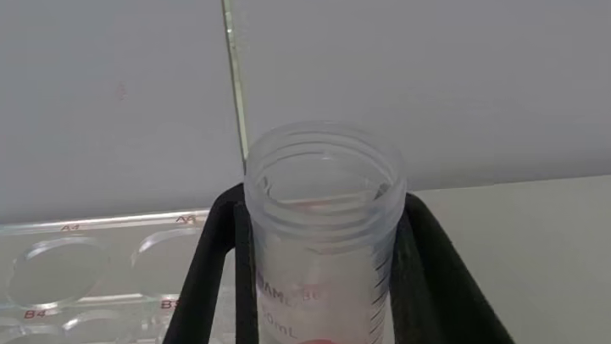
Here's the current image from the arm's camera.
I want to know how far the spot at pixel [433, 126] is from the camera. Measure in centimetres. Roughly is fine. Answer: 30cm
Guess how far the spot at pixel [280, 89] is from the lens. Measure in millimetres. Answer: 277mm
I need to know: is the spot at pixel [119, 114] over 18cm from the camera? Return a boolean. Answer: True
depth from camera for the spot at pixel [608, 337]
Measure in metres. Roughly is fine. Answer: 0.23m
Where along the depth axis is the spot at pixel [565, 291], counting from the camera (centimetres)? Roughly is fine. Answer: 25cm
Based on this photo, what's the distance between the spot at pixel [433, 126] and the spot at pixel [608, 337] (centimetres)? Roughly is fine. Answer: 13cm
